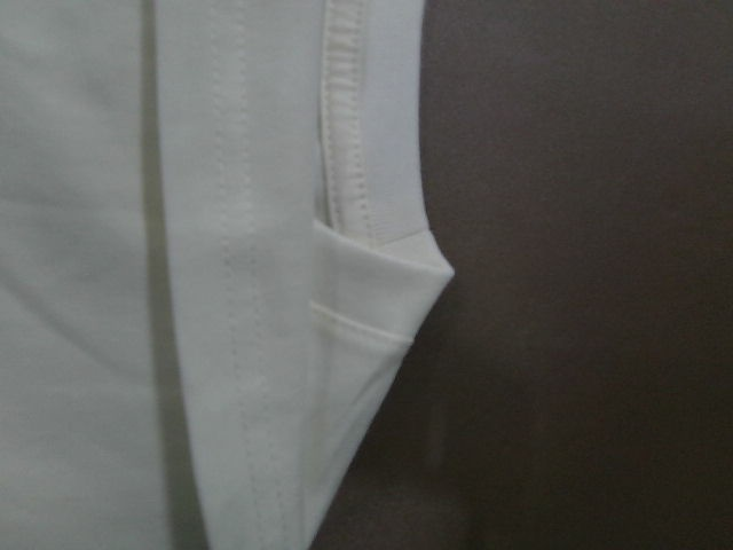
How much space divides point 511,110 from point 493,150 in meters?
0.014

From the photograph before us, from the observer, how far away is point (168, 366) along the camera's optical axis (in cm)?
13.6

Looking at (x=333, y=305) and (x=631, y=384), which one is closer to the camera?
(x=333, y=305)

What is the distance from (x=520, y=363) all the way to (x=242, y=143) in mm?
102

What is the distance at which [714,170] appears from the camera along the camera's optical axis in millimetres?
176

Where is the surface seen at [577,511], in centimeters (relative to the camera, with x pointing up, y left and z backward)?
(-7.5, -6.6, -16.6)

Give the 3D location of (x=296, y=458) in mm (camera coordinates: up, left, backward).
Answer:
(-49, 19, -139)

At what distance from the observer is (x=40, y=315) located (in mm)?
129

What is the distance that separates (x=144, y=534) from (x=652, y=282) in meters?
0.166

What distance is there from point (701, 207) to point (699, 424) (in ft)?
0.236

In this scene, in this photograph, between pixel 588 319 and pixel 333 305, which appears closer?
pixel 333 305

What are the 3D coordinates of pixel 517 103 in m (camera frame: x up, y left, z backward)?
(0.051, -0.045, -0.159)

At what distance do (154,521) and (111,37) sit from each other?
12.3cm

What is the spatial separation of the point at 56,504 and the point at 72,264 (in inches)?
2.34

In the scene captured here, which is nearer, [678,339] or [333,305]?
[333,305]

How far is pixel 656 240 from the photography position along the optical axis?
171 millimetres

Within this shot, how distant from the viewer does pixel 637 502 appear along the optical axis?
0.560ft

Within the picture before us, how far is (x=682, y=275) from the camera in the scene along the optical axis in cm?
17.3

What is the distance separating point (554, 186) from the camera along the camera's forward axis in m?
0.162

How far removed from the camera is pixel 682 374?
174 millimetres

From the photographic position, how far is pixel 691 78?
17.3 centimetres
